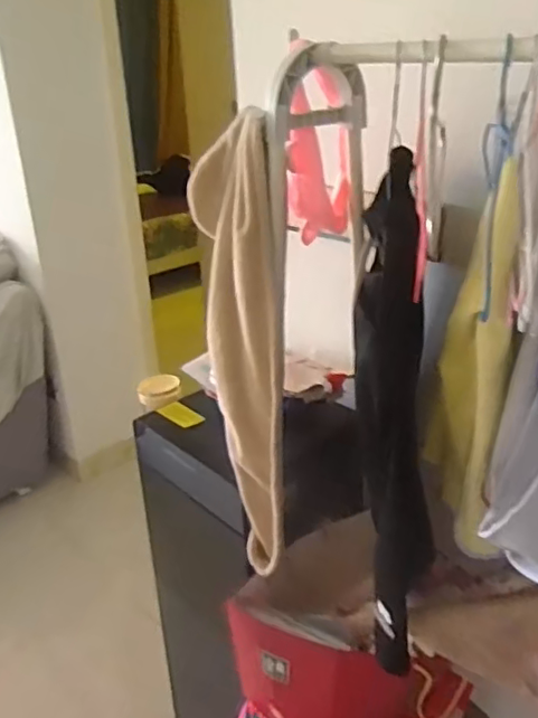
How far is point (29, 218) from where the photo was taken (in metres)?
1.99

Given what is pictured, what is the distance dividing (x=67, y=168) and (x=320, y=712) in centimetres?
168.2

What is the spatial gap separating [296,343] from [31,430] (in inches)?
48.67

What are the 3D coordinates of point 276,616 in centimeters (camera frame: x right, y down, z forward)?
(0.9, 35.1, 91.2)

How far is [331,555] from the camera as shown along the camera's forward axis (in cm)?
129.5

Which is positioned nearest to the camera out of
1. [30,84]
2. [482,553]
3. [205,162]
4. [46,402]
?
[482,553]

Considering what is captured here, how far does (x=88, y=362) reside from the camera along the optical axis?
2117 millimetres

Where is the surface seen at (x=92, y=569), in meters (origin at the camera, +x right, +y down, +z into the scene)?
(-0.541, 0.640, 2.008)

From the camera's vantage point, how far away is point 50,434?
209.0cm

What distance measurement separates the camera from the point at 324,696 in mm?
871

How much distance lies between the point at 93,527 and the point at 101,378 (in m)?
0.47

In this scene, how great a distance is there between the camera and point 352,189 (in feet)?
2.92

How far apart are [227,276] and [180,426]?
0.37 meters

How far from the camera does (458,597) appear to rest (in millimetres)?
868

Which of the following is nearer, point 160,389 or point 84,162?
point 160,389

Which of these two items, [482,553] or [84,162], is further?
[84,162]

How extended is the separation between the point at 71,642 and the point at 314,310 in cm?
138.1

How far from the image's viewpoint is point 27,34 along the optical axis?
1.82 meters

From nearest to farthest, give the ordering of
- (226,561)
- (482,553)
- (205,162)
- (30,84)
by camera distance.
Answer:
(482,553)
(205,162)
(226,561)
(30,84)

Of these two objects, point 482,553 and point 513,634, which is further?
point 513,634

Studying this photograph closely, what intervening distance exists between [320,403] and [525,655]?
0.43m

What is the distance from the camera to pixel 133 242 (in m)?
2.15

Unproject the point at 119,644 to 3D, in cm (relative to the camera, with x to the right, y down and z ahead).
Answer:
(-44.6, 84.2, 196.0)
